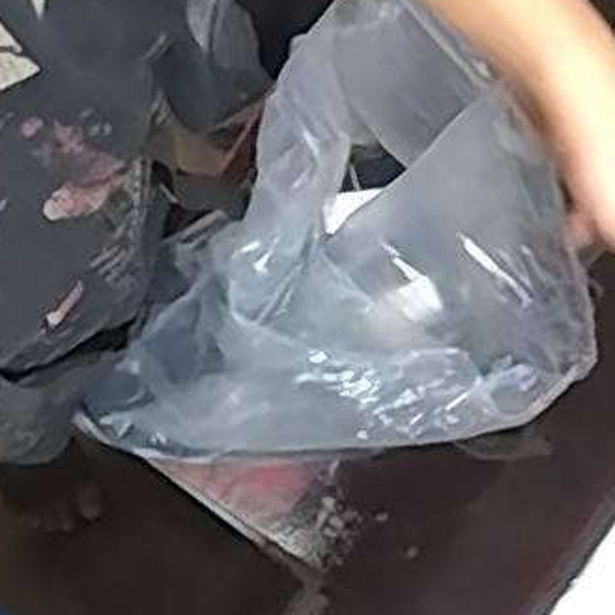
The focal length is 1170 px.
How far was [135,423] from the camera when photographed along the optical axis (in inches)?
29.09

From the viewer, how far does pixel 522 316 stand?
683 mm

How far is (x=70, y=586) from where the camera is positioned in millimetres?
1517

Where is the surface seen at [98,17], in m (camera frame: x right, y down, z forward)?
(-0.073, -0.100, 0.393)

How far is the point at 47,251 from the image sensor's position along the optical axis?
39.7 cm

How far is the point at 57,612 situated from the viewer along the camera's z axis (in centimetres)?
150.3

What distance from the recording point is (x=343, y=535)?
866 mm

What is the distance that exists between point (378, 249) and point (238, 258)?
0.11 m

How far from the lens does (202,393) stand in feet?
2.27

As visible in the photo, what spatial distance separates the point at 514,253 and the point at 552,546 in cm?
69.6

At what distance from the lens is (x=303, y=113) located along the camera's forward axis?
1.920 ft

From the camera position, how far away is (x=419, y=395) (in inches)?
26.68

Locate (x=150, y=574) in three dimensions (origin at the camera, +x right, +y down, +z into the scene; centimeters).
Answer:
(-20.1, 33.7, 151.1)

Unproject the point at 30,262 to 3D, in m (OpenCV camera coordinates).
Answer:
(-0.094, -0.015, 0.390)
